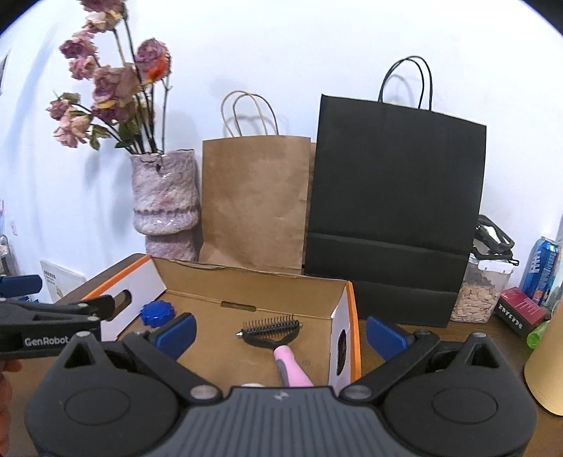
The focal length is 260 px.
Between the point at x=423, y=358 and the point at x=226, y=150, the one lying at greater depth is the point at x=226, y=150.
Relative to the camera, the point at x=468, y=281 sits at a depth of 34.4 centimetres.
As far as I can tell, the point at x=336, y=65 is 36.3 centimetres from the camera.
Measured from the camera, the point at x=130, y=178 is 54.6 centimetres away.
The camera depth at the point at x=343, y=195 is 34.5 centimetres.
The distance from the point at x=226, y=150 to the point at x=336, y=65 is 25.2 centimetres.
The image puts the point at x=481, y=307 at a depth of 34.9 centimetres.
